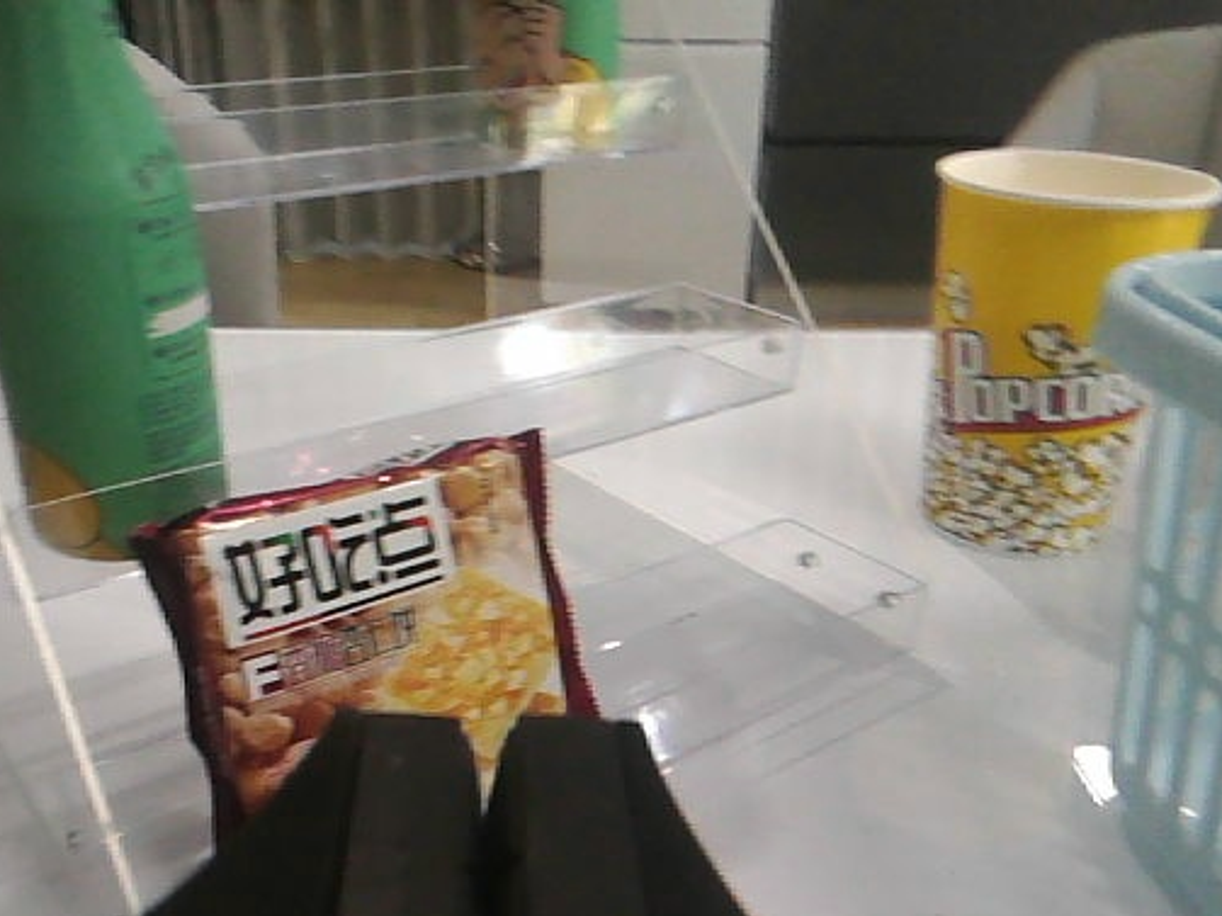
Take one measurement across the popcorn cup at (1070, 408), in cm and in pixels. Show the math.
Physical span ≈ 19.8 cm
Opposite edges: (1063, 552), (1083, 154)
Span in pixels = √((1083 − 1063)² + (552 − 154)²) = 399 px
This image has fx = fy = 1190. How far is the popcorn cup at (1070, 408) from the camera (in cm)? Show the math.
Distance from the camera = focal length × physical span ÷ span in pixels = 1190 × 19.8 ÷ 399 = 59.1 cm
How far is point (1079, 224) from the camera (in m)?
0.513
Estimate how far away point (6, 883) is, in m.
0.392
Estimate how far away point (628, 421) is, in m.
0.480
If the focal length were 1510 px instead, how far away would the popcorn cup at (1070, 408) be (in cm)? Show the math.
Distance from the camera = focal length × physical span ÷ span in pixels = 1510 × 19.8 ÷ 399 = 74.9 cm
